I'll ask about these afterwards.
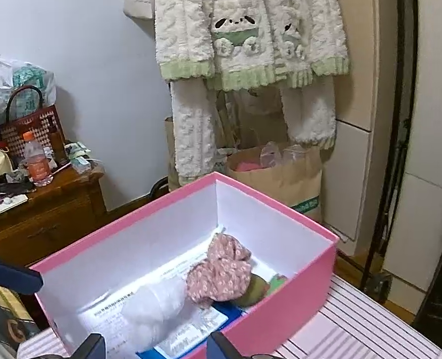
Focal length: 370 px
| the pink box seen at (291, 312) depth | 378 mm. |
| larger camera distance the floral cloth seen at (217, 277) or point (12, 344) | Point (12, 344). |
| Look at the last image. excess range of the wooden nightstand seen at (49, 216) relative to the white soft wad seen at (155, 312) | 677 mm. |
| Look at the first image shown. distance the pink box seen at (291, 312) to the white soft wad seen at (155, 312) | 148 mm. |
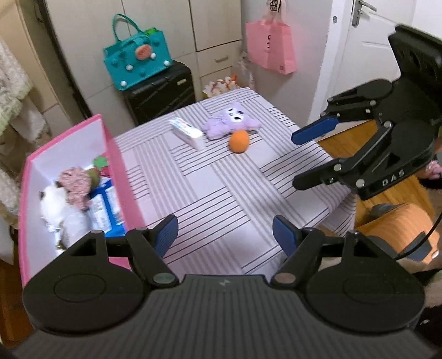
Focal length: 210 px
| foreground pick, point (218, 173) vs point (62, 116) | Point (218, 173). |
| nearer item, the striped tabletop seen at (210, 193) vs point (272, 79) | The striped tabletop seen at (210, 193). |
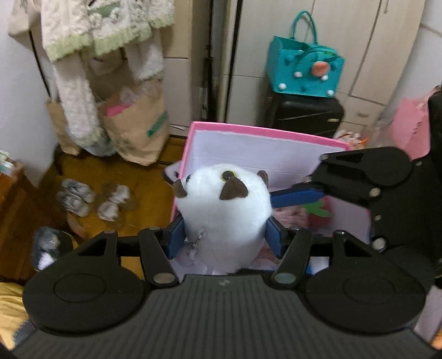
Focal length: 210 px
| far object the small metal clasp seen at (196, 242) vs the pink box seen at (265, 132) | The pink box. |
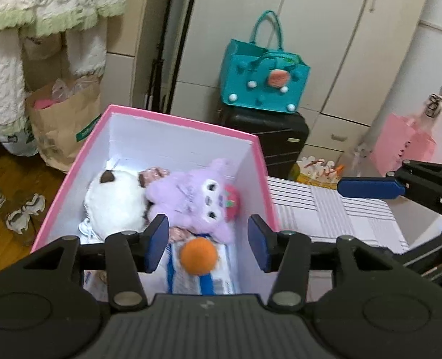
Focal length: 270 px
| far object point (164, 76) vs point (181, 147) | Point (164, 76). |
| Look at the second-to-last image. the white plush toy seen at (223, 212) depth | 133 mm. |
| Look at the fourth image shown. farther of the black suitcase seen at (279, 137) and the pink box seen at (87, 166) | The black suitcase. |
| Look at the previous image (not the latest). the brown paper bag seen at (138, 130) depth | 833 mm. |
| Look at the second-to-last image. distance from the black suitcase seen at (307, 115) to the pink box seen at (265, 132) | 661 mm. |
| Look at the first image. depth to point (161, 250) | 502 mm. |
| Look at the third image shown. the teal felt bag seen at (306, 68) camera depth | 682 mm. |
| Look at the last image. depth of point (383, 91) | 1135 mm. |
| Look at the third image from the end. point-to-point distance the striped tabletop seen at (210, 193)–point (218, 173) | 46 mm. |
